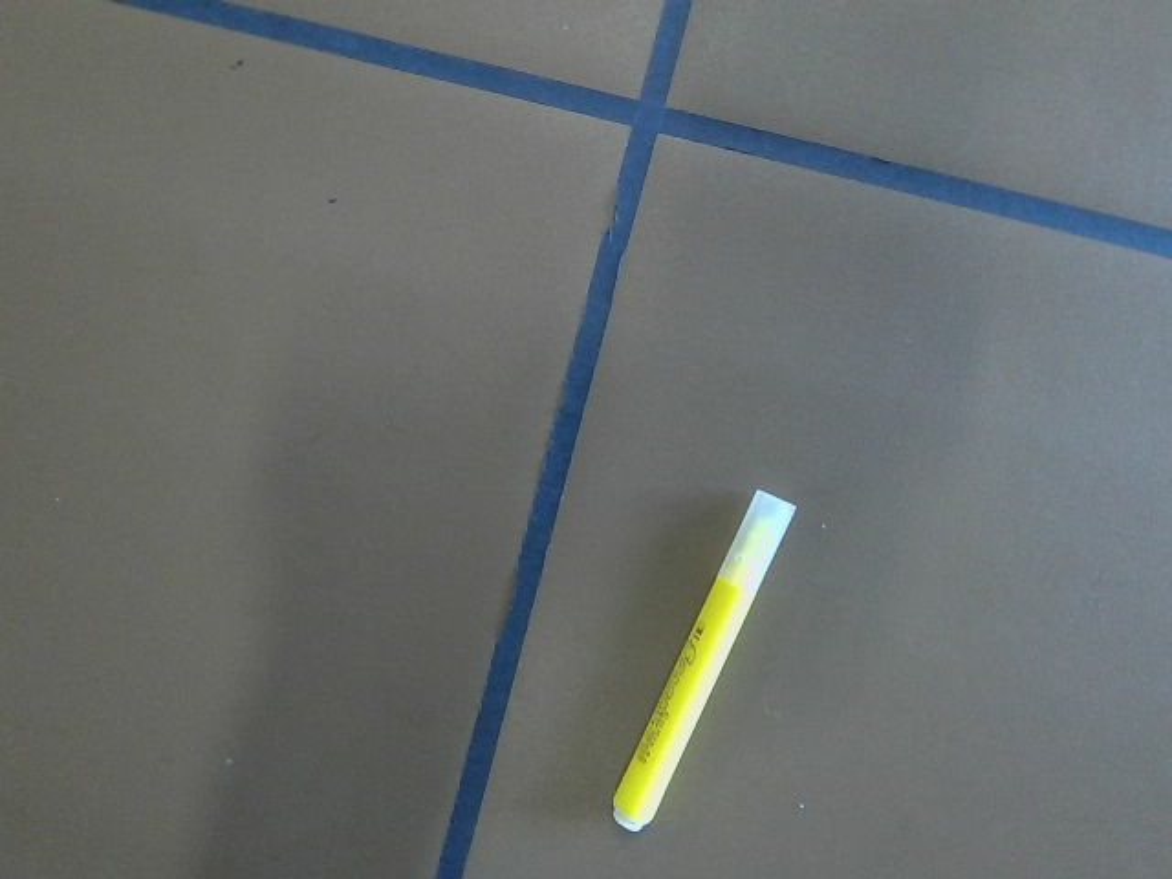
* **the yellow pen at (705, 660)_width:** 0.6 inches.
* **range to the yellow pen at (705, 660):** 12.2 inches.
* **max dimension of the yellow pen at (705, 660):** 5.3 inches.
